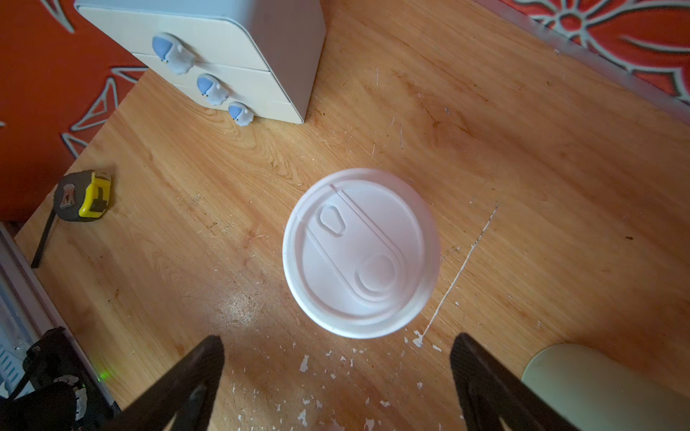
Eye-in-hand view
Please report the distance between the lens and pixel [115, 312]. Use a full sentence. Seen from the camera, pixel [115, 312] lies at a depth of 356 millimeters.
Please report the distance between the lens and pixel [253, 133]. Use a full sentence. Seen from the camera, pixel [253, 133] lies at a depth of 354 millimeters.
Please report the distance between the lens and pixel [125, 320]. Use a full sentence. Seen from the camera, pixel [125, 320] lies at a depth of 352 millimeters.
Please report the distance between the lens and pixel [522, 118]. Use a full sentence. Seen from the camera, pixel [522, 118] lies at a depth of 291 millimeters.
